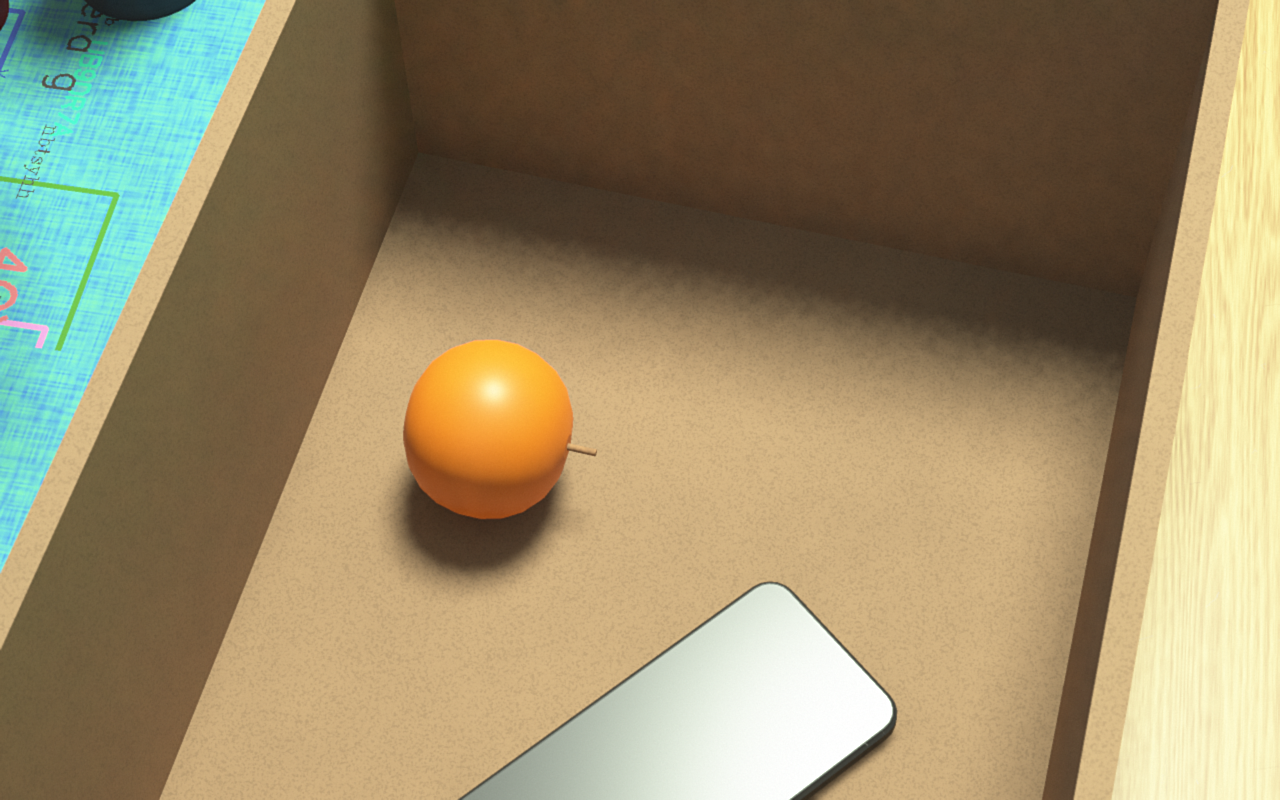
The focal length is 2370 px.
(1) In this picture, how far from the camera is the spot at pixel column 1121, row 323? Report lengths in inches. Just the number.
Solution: 34.6
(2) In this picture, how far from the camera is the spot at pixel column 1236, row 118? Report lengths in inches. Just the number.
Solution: 36.8
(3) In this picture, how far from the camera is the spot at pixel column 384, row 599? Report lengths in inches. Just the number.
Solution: 32.4
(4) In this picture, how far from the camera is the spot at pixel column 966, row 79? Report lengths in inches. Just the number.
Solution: 31.9
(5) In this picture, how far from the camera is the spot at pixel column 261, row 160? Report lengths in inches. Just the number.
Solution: 29.5
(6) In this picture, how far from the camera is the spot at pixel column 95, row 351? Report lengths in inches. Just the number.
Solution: 34.8
